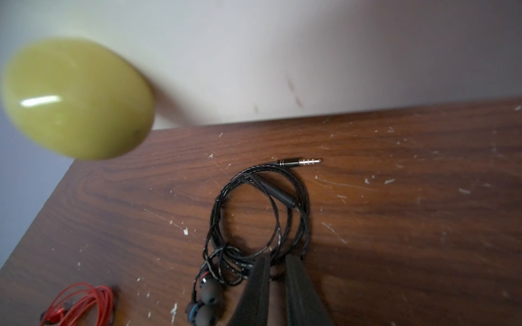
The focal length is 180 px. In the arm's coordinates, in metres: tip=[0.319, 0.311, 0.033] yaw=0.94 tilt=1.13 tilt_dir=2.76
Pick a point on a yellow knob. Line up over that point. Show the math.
Yellow knob: pixel (78, 99)
Where the gripper would land: (271, 268)
Offset right in the image: about -0.010 m
Offset up in the image: about 0.030 m
Image right, in the arm's axes = (cos(yaw), sin(yaw)) = (cos(0.94), sin(0.94)) = (0.590, 0.808)
Image up, in the arm's axes = (-sin(yaw), cos(yaw)) = (-0.808, 0.590)
Move = offset right * image right + offset up * image up = -0.010 * (0.590, 0.808) + 0.030 * (-0.808, 0.590) = (-0.030, 0.010) m
Target = tip + move = (0.319, 0.311) + (-0.030, 0.010) = (0.289, 0.321) m
Length of the move = sqrt((-0.030)^2 + 0.010^2) = 0.032 m
Lined up to begin with (within 0.02 m)? 0.032 >= 0.02, so no
